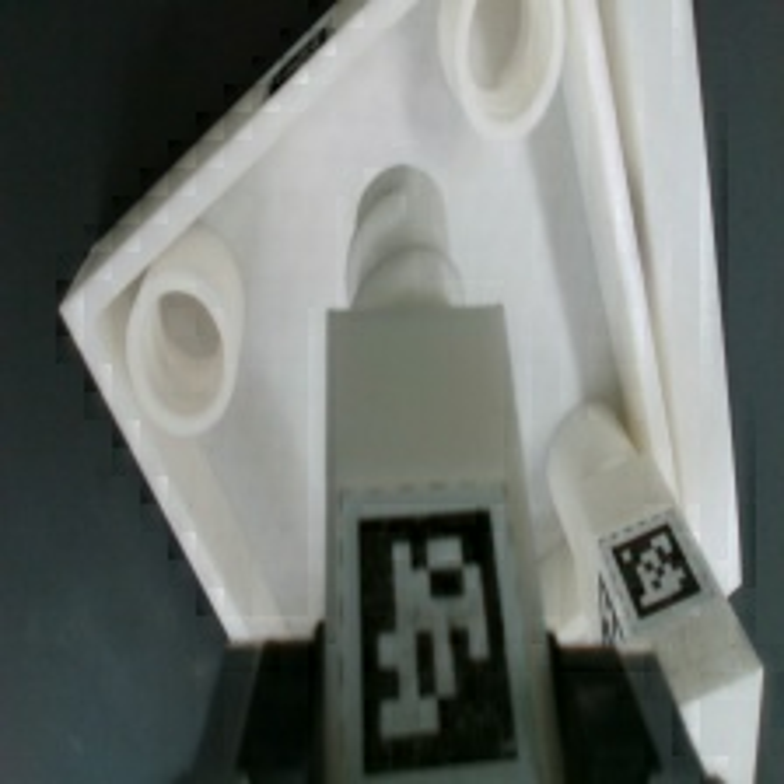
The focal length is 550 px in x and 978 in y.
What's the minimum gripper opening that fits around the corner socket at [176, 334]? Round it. 3 centimetres.
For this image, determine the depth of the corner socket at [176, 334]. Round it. 20 centimetres.
